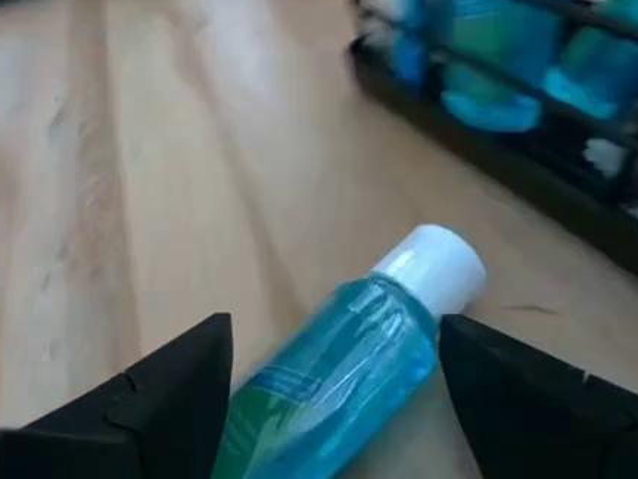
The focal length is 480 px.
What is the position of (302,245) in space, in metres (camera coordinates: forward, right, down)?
(0.123, -0.004, 0.002)

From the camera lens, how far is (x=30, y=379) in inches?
4.23

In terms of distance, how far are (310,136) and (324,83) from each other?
26 millimetres

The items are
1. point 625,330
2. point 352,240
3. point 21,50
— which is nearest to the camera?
point 625,330

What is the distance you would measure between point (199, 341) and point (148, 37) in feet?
0.52

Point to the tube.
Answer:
(346,370)

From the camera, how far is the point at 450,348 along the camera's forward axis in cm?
10.1

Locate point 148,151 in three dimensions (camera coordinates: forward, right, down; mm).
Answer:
(152, -56, -29)

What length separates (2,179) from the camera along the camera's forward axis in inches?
5.96

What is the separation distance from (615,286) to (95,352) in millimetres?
120

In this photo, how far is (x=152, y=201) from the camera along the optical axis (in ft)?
0.45

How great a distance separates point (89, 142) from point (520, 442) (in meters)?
0.15

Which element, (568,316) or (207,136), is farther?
(207,136)

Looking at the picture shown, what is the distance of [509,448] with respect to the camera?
0.261 ft

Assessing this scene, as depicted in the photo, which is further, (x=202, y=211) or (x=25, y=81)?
(x=25, y=81)

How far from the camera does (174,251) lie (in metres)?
0.13

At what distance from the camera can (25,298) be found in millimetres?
121

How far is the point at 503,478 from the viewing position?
0.08 m
